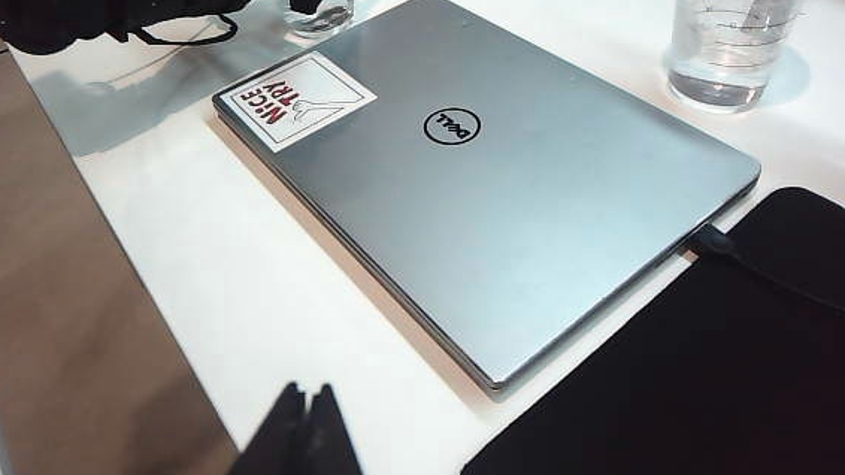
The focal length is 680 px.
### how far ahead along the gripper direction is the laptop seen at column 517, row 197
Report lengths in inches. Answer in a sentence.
The gripper's remaining advance to be level with the laptop seen at column 517, row 197 is 11.3 inches.

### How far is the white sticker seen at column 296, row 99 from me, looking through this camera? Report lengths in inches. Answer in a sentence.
From the viewpoint of this photo, the white sticker seen at column 296, row 99 is 20.8 inches away.

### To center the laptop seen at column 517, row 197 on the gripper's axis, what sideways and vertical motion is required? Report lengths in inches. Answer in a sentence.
The sideways and vertical offset from the gripper's axis to the laptop seen at column 517, row 197 is 3.6 inches to the right and 6.6 inches down.

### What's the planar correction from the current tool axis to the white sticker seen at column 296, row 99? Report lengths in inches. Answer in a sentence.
To line the gripper up with the white sticker seen at column 296, row 99 in its own frame, it should move 2.4 inches to the left and 6.3 inches down.

